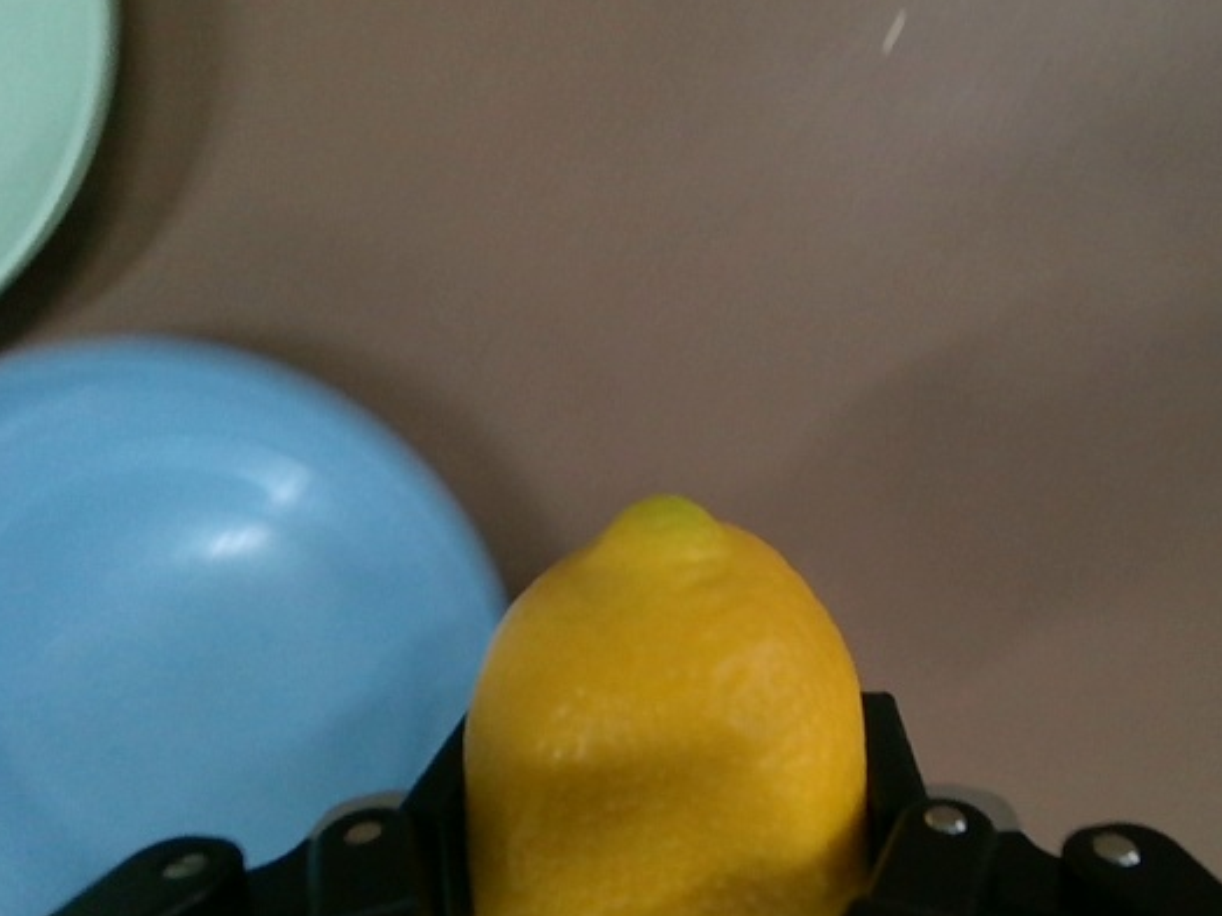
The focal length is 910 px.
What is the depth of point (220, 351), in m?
0.247
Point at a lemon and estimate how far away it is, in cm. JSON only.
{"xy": [667, 737], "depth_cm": 11.2}
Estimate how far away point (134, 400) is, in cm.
23.2
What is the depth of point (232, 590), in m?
0.246
